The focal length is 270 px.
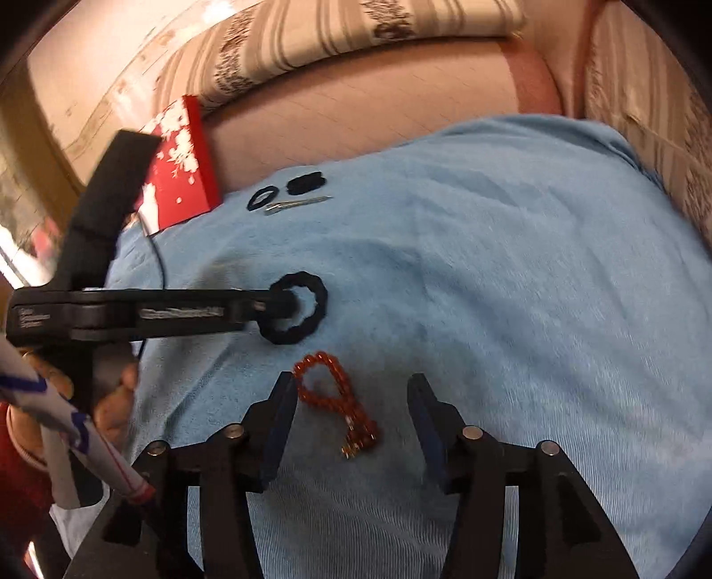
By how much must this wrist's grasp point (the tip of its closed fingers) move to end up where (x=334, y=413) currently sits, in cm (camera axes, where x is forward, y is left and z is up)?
(1.2, 1.0, -2.1)

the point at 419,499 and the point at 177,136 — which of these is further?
the point at 177,136

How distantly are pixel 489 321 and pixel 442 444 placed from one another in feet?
0.292

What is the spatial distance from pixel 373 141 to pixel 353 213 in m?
0.234

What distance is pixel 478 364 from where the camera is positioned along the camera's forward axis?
0.128 metres

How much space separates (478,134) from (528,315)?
0.321 meters

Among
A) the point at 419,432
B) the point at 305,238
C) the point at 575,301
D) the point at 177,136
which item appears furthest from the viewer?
the point at 177,136

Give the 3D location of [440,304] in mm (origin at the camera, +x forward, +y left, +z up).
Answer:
(157, -53, 2)

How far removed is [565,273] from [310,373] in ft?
0.581

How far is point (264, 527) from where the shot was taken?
10.6cm

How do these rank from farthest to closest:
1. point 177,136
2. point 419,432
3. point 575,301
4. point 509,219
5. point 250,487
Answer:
point 177,136 → point 509,219 → point 575,301 → point 419,432 → point 250,487

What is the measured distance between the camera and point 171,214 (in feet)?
1.415

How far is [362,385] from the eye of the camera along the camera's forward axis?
0.146m

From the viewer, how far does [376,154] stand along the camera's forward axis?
0.360m

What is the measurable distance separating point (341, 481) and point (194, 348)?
16.5cm

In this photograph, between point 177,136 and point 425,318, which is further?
point 177,136

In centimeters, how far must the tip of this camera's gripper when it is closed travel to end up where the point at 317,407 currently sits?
3.3

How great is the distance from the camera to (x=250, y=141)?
423 millimetres

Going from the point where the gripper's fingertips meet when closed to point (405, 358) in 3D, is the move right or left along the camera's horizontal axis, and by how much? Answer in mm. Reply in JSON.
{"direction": "right", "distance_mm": 28}

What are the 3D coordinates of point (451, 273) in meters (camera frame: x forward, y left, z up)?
(0.167, -0.064, 0.022)

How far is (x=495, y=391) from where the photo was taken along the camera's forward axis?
4.61 inches

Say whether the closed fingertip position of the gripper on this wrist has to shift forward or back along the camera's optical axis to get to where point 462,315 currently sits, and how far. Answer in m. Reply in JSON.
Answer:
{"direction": "forward", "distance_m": 0.019}

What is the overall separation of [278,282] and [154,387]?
0.500 ft

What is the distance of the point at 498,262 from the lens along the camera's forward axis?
16.0 cm

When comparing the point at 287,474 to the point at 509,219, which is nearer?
the point at 287,474

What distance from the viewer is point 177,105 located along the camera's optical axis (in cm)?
30.8

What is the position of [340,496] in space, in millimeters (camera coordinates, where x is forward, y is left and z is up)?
(110, 5, -92)
